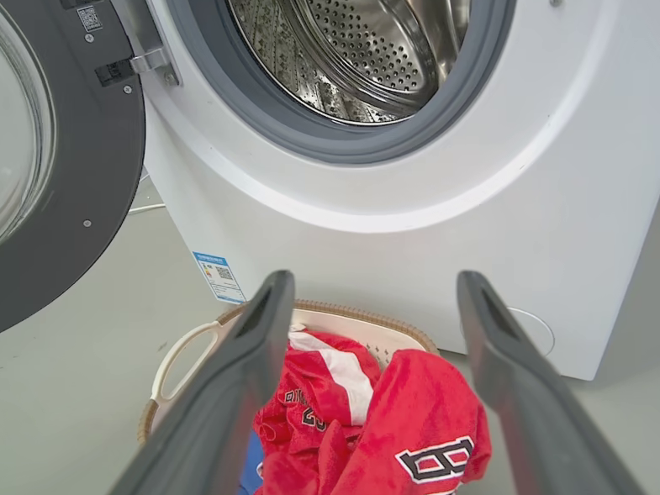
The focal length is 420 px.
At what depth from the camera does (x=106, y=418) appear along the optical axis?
0.654 metres

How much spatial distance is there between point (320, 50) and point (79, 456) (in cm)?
77.4

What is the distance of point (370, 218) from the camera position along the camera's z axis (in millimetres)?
493

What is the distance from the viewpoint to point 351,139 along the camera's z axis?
0.453m

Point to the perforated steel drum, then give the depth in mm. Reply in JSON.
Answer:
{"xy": [355, 38], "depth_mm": 749}

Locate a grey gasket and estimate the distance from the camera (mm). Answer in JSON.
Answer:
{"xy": [303, 130], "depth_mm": 480}

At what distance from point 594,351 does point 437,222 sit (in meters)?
0.251

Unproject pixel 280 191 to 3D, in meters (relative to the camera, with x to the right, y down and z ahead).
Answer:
(-0.062, -0.072, 0.538)

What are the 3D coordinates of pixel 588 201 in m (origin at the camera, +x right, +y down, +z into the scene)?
(0.231, -0.042, 0.352)

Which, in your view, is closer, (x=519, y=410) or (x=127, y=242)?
(x=519, y=410)

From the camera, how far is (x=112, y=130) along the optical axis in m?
0.471

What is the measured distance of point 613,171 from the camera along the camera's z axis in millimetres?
327

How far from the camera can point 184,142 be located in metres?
0.537

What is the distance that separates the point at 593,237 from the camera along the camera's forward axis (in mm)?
372

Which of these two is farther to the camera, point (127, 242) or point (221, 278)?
point (127, 242)

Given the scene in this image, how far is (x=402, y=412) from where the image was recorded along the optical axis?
1.117 feet

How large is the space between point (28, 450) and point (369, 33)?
2.843 feet

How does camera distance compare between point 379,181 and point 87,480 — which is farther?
point 87,480

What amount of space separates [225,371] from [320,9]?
80.5 centimetres
